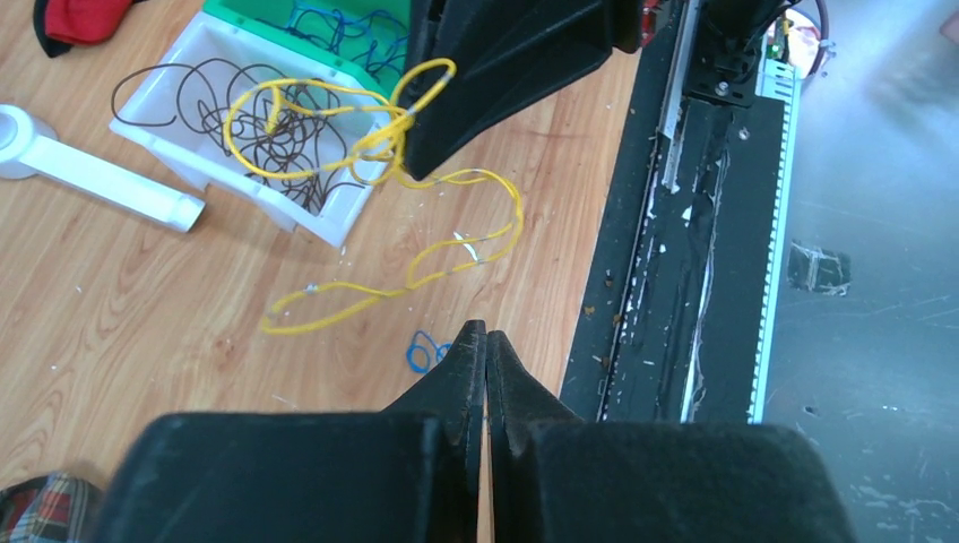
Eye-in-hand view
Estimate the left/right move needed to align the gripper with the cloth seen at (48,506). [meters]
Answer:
Left 0.302 m.
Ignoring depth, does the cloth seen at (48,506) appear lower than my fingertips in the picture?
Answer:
Yes.
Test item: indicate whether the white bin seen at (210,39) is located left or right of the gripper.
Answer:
Left.
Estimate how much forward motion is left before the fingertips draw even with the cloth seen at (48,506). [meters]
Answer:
Around 0.005 m.
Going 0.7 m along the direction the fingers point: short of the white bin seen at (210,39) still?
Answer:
No.
